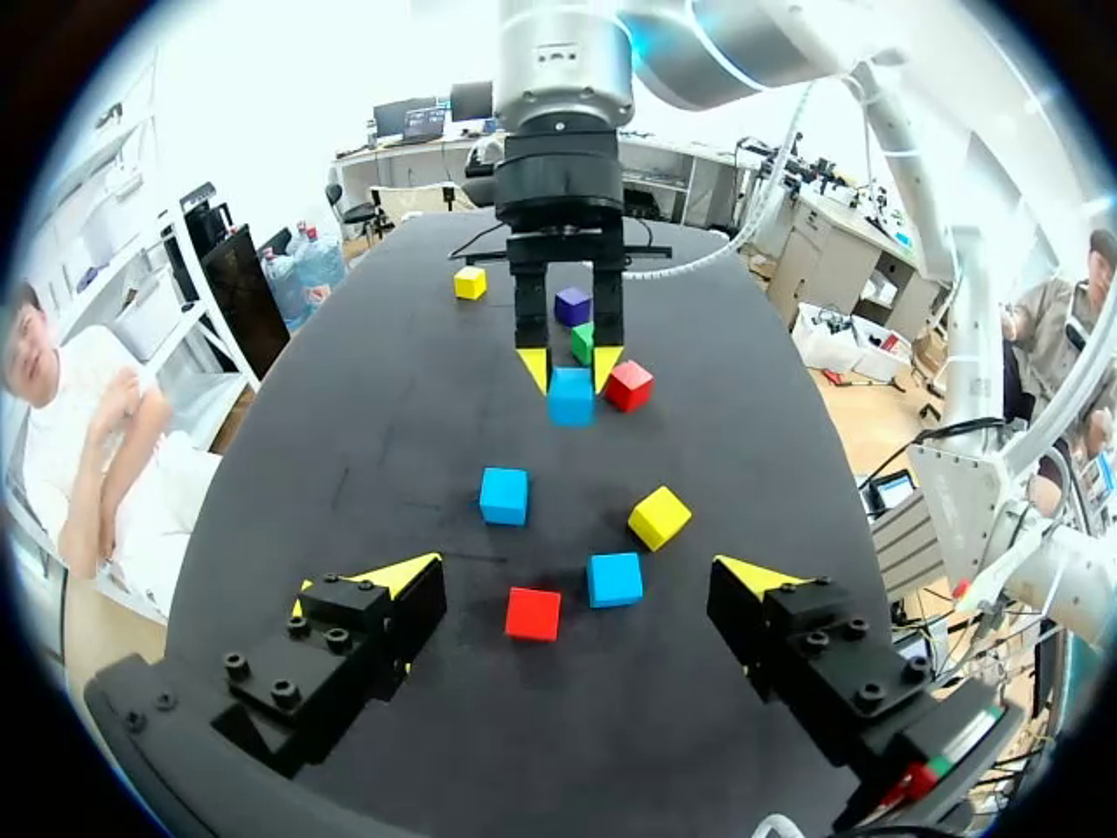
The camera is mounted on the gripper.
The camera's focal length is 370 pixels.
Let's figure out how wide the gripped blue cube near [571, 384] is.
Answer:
0.031 m
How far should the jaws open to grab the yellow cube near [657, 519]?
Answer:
0.037 m
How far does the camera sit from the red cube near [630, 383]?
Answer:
0.321 m
